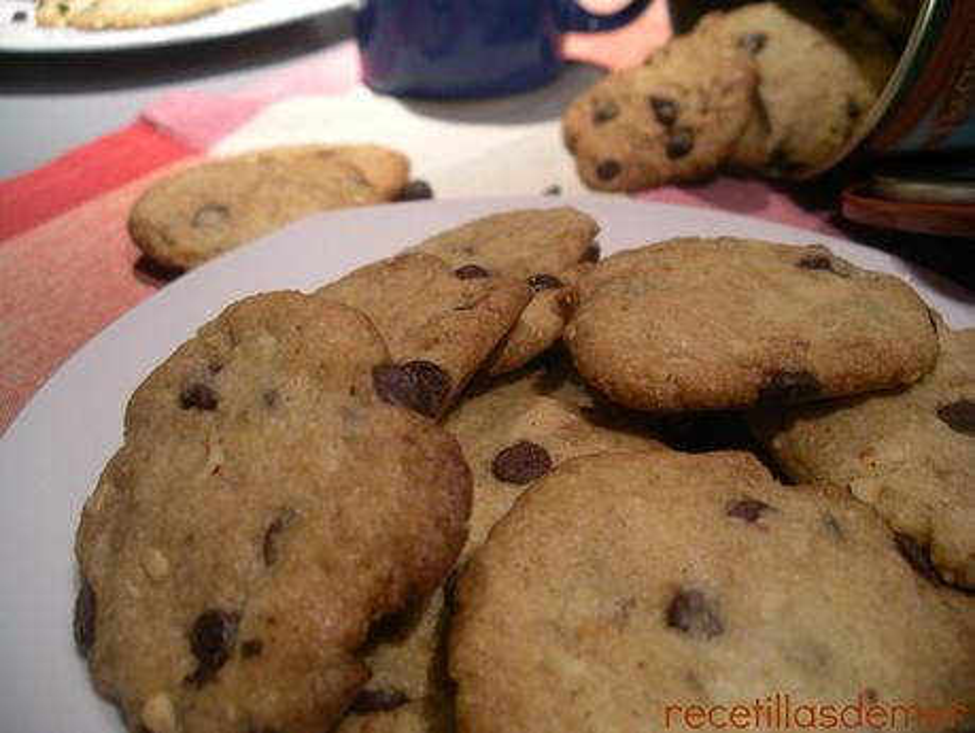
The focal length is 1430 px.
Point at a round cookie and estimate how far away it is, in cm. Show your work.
Position in the image: (744, 328)
Opposite edges: (570, 324), (931, 328)
Apparent span = √((931 - 570)² + (328 - 324)²) = 361 px
Real span ≈ 6.4 cm
Distance from the camera = focal length × real span / apparent span = 1430 × 6.4 / 361 = 25.4 cm
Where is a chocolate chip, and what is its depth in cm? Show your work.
Position in the image: (413, 385)
Opposite edges: (372, 377), (449, 394)
Apparent span = √((449 - 372)² + (394 - 377)²) = 79 px
Real span ≈ 1.3 cm
Distance from the camera = focal length × real span / apparent span = 1430 × 1.3 / 79 = 23.5 cm
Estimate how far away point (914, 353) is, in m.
0.251
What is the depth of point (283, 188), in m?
0.361
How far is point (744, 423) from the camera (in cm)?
26.1
